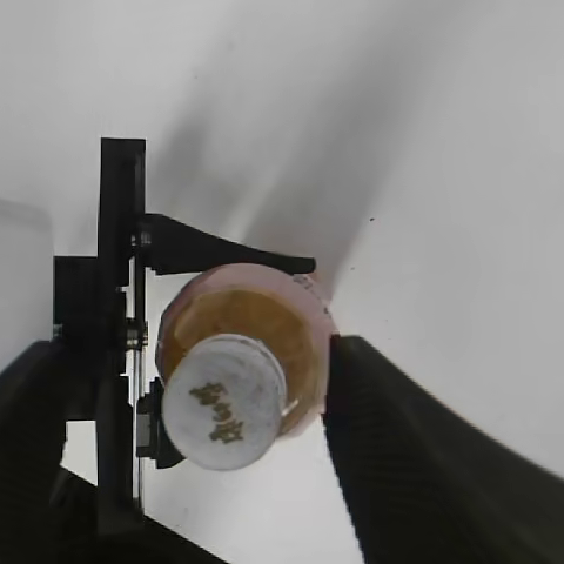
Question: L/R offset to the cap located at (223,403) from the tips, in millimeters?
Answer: right 5

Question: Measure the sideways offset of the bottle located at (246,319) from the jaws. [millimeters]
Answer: right 13

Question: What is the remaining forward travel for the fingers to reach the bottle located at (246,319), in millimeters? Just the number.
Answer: 28

